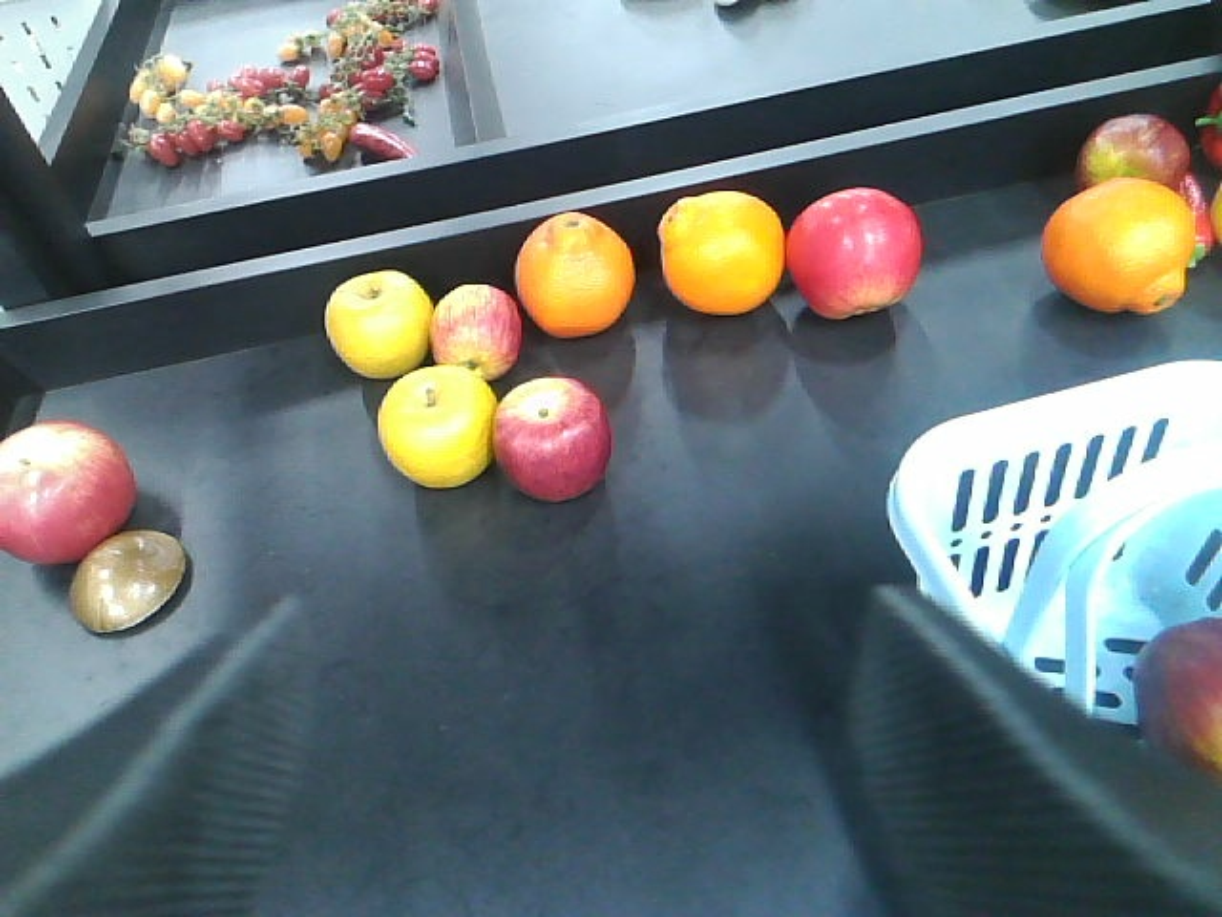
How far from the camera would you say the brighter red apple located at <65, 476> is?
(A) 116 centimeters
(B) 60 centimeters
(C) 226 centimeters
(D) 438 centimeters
B
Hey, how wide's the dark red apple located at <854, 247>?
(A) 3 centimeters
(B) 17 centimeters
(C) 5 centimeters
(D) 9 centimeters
D
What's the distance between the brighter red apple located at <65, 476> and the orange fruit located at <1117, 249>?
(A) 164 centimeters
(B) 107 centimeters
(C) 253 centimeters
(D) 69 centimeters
D
